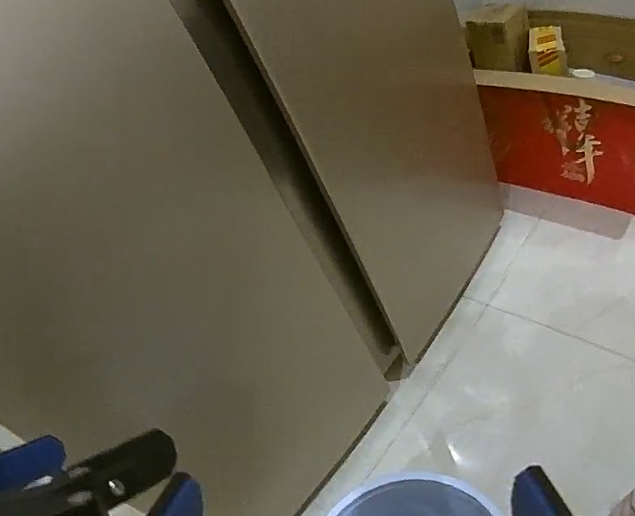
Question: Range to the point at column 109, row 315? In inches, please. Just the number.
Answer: 18.2

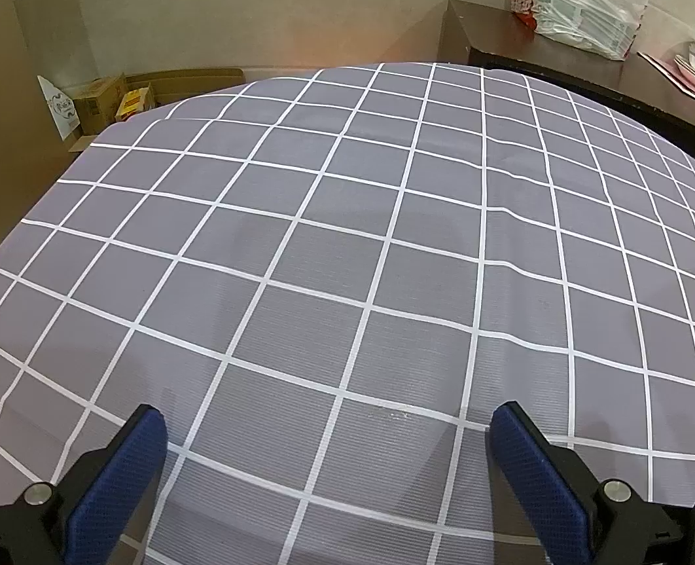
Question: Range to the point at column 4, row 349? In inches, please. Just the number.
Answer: 5.3

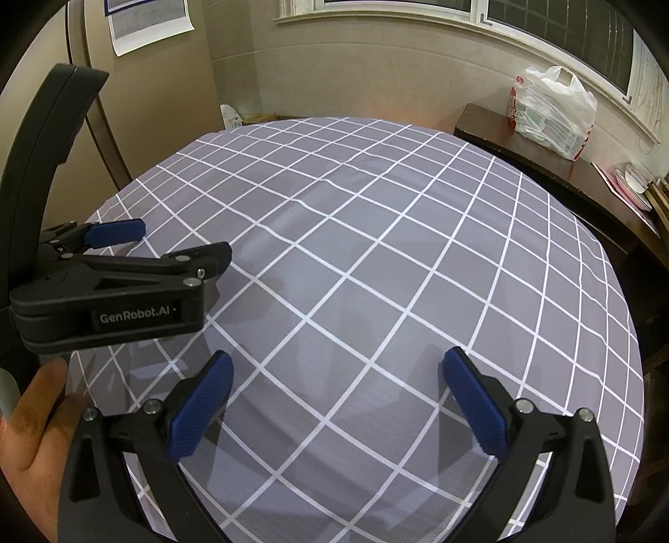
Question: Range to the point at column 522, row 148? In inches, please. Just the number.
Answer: 16.3

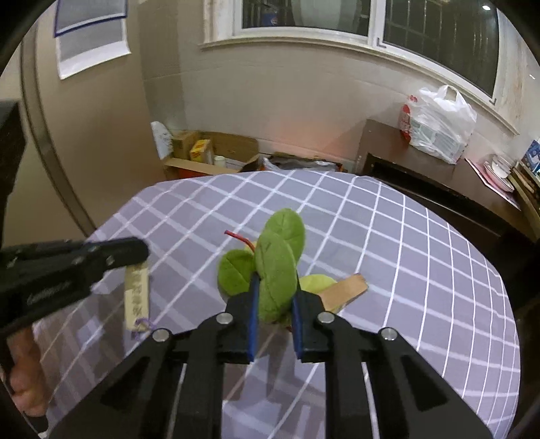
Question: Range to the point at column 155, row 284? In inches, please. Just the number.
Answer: 5.3

